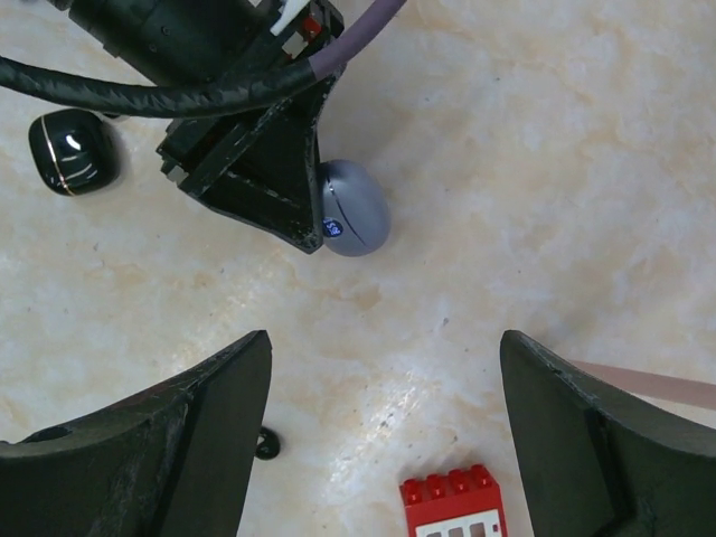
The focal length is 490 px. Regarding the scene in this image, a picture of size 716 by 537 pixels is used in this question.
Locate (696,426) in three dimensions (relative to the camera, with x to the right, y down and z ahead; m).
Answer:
(0.055, 0.026, 0.073)

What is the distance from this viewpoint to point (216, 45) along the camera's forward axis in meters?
0.20

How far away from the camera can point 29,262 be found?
335mm

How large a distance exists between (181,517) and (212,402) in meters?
0.02

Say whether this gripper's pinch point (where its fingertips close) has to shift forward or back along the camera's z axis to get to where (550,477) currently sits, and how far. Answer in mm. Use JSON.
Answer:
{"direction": "back", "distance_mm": 51}

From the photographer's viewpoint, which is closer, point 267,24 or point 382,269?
point 267,24

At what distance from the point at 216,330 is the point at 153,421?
265 millimetres

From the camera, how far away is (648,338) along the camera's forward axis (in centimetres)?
34.5

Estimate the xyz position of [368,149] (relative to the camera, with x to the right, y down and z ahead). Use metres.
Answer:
(0.008, -0.084, 0.343)

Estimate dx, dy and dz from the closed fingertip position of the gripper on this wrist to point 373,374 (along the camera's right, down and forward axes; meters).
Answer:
(0.002, 0.052, 0.190)

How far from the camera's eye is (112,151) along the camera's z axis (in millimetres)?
329

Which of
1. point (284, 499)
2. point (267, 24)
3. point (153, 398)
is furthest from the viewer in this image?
point (284, 499)

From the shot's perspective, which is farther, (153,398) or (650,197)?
(650,197)

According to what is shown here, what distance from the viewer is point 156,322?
0.34 meters

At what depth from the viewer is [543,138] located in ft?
1.14

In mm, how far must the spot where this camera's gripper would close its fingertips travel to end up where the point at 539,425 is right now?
56

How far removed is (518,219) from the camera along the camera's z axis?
34.5 cm

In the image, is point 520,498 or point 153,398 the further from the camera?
point 520,498

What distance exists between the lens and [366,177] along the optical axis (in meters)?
0.28

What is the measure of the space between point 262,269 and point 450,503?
19.9 cm

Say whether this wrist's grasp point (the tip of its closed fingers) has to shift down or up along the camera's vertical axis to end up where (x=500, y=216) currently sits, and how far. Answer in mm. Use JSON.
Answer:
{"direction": "up", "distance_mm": 59}

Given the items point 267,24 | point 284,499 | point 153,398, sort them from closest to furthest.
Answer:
point 153,398 < point 267,24 < point 284,499

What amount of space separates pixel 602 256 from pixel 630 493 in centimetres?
31.8

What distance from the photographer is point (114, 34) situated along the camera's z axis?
201 millimetres

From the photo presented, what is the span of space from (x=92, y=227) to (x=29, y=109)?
0.290ft

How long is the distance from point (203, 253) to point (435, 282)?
16.1 centimetres

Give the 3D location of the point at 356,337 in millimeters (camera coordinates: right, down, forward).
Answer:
(0, 48, 339)
